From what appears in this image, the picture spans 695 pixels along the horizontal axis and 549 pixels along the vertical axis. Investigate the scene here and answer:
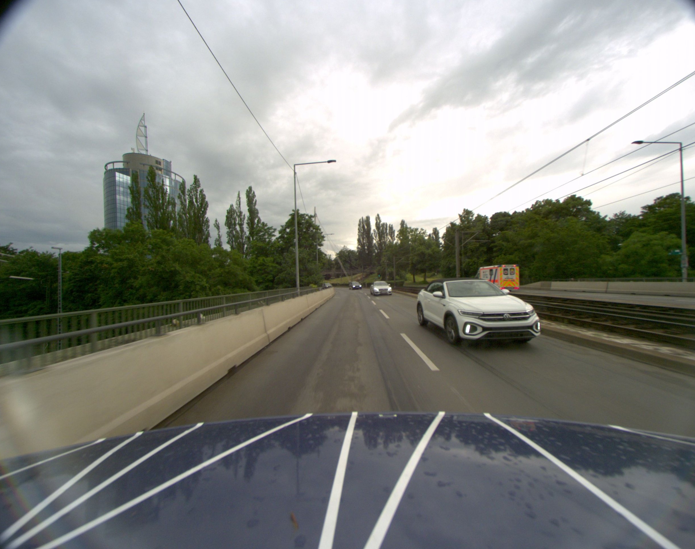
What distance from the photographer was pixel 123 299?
29.0 meters

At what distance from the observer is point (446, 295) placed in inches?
346

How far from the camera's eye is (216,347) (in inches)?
170

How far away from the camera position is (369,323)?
9920 mm

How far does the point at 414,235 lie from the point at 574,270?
156ft

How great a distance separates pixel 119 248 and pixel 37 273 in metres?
10.0

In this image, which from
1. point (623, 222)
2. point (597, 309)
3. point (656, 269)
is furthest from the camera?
point (623, 222)

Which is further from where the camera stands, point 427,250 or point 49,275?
point 427,250

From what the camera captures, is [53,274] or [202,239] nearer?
[53,274]

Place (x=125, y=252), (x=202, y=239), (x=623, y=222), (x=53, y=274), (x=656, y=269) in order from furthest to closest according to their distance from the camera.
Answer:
(x=202, y=239) > (x=623, y=222) > (x=53, y=274) > (x=125, y=252) > (x=656, y=269)

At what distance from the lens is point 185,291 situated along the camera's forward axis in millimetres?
26350

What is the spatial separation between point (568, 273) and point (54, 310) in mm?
60391

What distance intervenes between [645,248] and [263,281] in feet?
179

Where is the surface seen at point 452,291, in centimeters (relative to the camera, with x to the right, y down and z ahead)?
(347, 57, 839)

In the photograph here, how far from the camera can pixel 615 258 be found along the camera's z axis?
983 inches

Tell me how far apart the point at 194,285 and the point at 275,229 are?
26431mm

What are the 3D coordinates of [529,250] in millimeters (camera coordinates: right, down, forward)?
(27787, -3685, 38577)

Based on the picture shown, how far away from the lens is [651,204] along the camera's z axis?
4294 centimetres

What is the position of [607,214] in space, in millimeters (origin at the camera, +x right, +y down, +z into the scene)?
(43182, -9887, 41653)

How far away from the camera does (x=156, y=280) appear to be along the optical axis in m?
27.3

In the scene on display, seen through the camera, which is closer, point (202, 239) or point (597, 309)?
point (597, 309)

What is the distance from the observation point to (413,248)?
224 feet

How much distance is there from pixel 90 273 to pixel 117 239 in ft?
20.3
